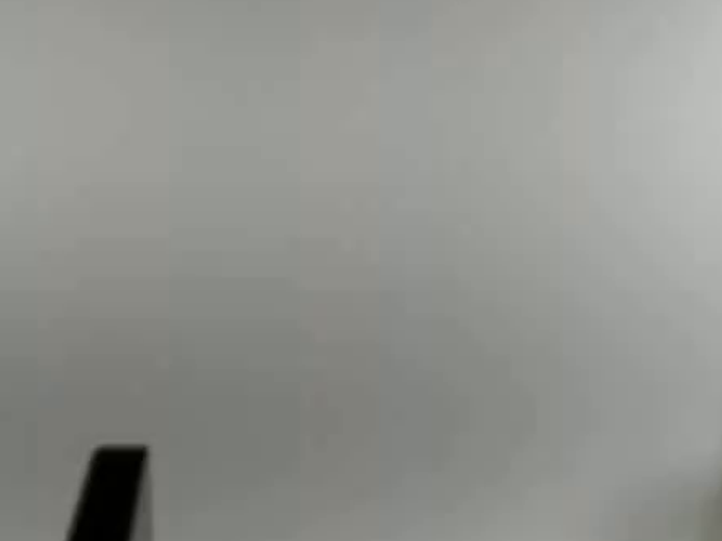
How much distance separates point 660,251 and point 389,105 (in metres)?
0.142

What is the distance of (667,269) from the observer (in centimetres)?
57.0

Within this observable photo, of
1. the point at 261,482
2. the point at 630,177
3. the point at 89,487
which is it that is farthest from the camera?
the point at 261,482

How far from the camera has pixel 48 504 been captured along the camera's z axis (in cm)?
64.3

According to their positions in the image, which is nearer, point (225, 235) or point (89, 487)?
point (89, 487)

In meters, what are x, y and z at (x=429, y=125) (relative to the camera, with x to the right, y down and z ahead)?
(0.031, -0.067, 0.572)

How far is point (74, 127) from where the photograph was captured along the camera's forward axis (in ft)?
1.959

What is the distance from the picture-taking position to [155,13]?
580 millimetres

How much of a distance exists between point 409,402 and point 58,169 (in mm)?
212

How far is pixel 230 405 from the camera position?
0.616 m

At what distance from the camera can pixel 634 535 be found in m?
0.598

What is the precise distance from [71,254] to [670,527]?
0.328 m

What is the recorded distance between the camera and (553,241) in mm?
574

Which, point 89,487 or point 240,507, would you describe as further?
point 240,507

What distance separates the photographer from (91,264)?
24.06 inches

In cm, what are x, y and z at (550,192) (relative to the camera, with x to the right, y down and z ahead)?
(8.6, -3.5, 57.0)

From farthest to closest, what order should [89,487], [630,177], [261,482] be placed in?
1. [261,482]
2. [630,177]
3. [89,487]

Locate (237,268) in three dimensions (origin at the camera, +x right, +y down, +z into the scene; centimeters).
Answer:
(-6.3, -0.1, 60.0)

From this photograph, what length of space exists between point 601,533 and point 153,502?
0.760ft

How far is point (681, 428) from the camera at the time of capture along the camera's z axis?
0.584 metres

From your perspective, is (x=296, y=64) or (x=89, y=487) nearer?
(x=89, y=487)

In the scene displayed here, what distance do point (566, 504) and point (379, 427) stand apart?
0.099 meters

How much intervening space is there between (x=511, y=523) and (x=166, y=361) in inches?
7.62
